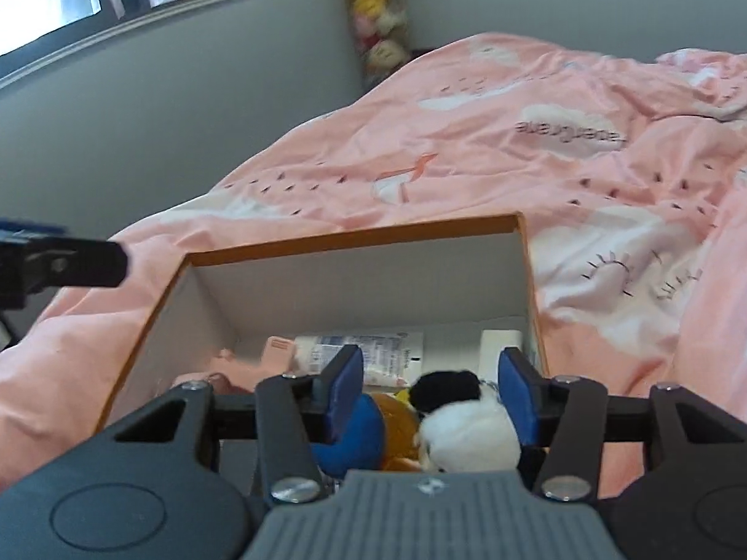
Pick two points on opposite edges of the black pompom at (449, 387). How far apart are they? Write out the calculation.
Real span ≈ 4.1 cm
Endpoints: (408, 401), (478, 378)
Apparent span = √((478 - 408)² + (401 - 378)²) = 74 px
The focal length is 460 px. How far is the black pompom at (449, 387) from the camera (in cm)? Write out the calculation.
Depth = focal length × real span / apparent span = 460 × 4.1 / 74 = 25.5 cm
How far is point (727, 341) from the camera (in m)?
0.29
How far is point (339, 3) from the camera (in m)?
2.03
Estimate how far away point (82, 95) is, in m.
1.08
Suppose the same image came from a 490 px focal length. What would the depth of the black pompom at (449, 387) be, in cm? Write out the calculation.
Depth = focal length × real span / apparent span = 490 × 4.1 / 74 = 27.1 cm
